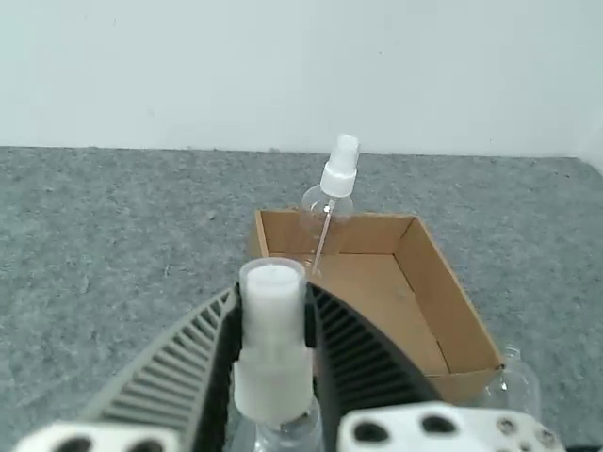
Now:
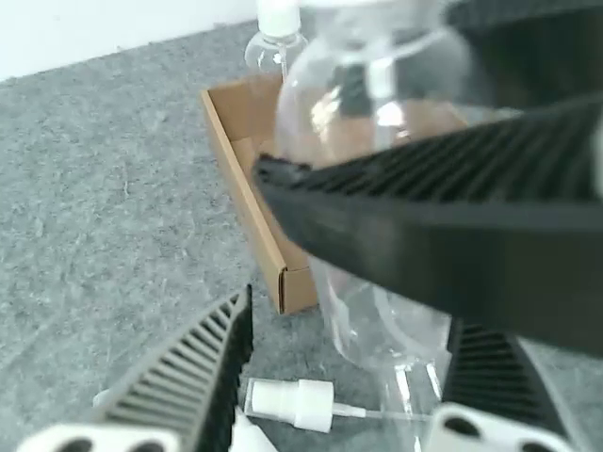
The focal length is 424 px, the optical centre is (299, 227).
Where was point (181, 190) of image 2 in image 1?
[212, 284]
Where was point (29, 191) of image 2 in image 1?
[84, 249]
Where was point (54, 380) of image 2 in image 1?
hidden
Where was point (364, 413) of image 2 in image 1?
out of view
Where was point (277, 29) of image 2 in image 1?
[334, 192]
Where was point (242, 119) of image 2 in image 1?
[279, 238]
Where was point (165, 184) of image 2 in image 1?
[200, 275]
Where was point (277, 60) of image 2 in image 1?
[326, 210]
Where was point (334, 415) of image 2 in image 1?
out of view
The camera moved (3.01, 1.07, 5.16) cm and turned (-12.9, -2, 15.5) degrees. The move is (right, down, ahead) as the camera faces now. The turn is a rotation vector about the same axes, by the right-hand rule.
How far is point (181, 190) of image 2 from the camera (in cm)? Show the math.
Same point in image 1: (212, 284)
Lens distortion: small
Corrected for the turn = (212, 284) rotated by (12.9, 2, -15.5) degrees = (233, 208)
Parallax in x = 233 - 181 = 52 px
Pixels from centre = 233 - 299 = -66 px
Depth = (focal length * move right - pixels from centre * move ahead) / parallax = (424 * 3.01 - (-66) * 5.16) / 52 = (1276.24 - (-340.56)) / 52 = 1616.8 / 52 = 31.1 cm
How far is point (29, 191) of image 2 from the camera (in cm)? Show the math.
Same point in image 1: (84, 249)
Lens distortion: small
Corrected for the turn = (84, 249) rotated by (12.9, 2, -15.5) degrees = (103, 209)
Parallax in x = 103 - 29 = 74 px
Pixels from centre = 103 - 299 = -196 px
Depth = (focal length * move right - pixels from centre * move ahead) / parallax = (424 * 3.01 - (-196) * 5.16) / 74 = (1276.24 - (-1011.36)) / 74 = 2287.6 / 74 = 30.9 cm
